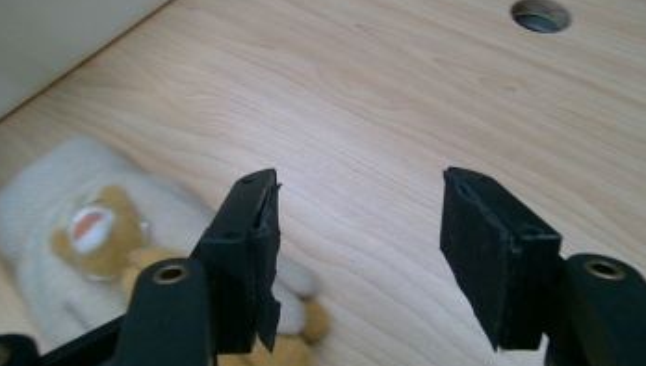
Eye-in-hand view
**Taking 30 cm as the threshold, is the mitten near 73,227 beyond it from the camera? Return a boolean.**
False

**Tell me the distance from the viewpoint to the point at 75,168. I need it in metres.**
Close to 0.227 m.

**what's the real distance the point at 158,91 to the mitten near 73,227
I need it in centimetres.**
Somewhere around 16.0 cm.

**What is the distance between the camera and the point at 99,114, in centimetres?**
30.5 cm or so.

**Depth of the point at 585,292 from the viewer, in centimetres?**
About 6.1 cm from the camera.

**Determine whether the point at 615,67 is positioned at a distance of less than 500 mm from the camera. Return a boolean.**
True

